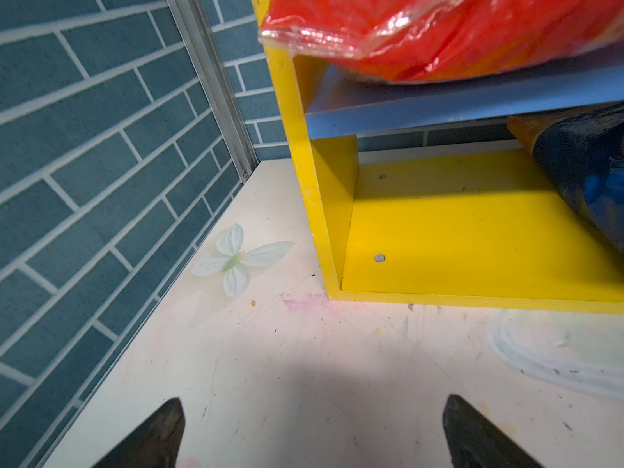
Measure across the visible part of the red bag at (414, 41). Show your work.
Physical span: about 10.8 cm
Edge pixels: (262, 41), (613, 41)
Span in pixels = 613 - 262 = 351 px
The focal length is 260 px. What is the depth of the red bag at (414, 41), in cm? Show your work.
Depth = focal length * physical span / span in pixels = 260 * 10.8 / 351 = 8.0 cm
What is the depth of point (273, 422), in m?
0.18
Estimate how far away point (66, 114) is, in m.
0.25
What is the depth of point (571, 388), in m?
0.15
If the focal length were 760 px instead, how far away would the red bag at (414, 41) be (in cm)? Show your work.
Depth = focal length * physical span / span in pixels = 760 * 10.8 / 351 = 23.4 cm
